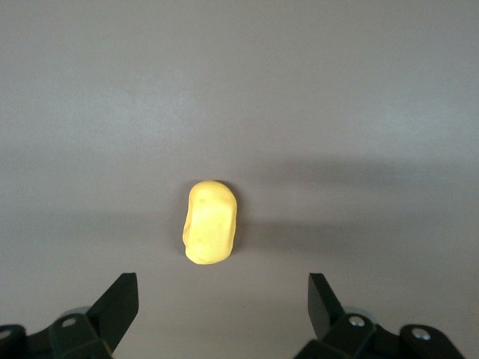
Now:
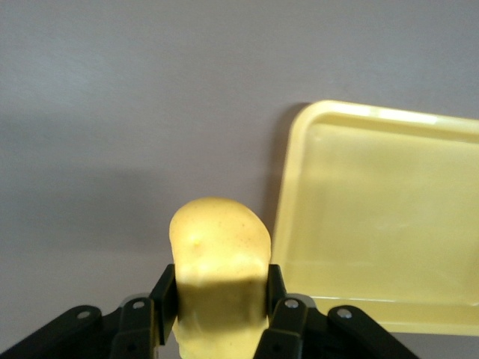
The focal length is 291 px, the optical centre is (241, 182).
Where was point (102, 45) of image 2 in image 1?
[386, 118]
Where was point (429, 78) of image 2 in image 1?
out of view
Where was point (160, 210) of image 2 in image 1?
[421, 265]
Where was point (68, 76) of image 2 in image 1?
[353, 146]
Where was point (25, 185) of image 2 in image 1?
[300, 242]
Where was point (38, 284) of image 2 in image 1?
[298, 336]
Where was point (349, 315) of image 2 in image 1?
on the gripper
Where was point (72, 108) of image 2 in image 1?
[352, 173]
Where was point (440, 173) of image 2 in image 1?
out of view
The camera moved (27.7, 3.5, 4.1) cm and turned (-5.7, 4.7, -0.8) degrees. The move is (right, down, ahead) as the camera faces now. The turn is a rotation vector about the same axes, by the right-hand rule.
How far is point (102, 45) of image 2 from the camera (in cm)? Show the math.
Same point in image 1: (386, 118)
Lens distortion: small
Corrected for the turn = (386, 118) rotated by (5.7, -4.7, 0.8) degrees = (362, 92)
Disparity in x = 362 − 102 = 260 px
Pixels from centre = 362 − 241 = 121 px
Depth = (focal length × move right − pixels from centre × move ahead) / disparity = (291 × 27.7 − 121 × 4.1) / 260 = (8060.7 − 496.1) / 260 = 7564.6 / 260 = 29.1 cm
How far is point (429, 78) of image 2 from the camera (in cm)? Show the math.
Same point in image 1: out of view, so can't triangulate
Depth by eye ≈ 31.8 cm
